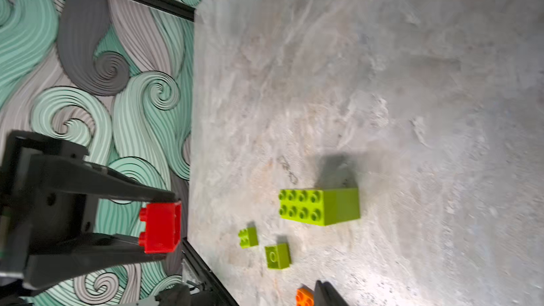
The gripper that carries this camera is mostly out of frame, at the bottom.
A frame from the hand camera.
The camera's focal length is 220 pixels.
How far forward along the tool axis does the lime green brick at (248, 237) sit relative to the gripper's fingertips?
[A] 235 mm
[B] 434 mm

A

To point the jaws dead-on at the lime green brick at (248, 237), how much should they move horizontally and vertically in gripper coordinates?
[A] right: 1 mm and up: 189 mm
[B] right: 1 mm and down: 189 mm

B

